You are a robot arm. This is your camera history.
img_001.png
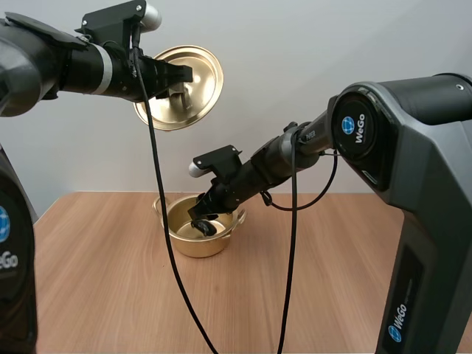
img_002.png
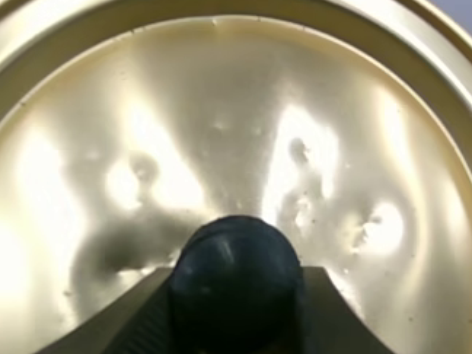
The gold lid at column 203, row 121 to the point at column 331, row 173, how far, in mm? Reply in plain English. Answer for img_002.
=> Measured point to point, the gold lid at column 203, row 121 and the point at column 331, row 173 are 34 millimeters apart.
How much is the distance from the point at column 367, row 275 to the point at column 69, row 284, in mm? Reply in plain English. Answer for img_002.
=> The point at column 367, row 275 and the point at column 69, row 284 sit about 71 millimeters from each other.
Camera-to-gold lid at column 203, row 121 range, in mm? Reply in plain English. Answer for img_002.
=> The gold lid at column 203, row 121 is at a depth of 142 millimeters.
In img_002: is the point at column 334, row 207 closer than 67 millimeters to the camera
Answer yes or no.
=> No
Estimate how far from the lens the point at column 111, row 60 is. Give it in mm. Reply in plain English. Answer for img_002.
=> The distance from the camera to the point at column 111, row 60 is 144 millimeters.
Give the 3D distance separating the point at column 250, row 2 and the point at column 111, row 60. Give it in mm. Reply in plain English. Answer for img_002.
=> The actual distance between the point at column 250, row 2 and the point at column 111, row 60 is close to 37 millimeters.
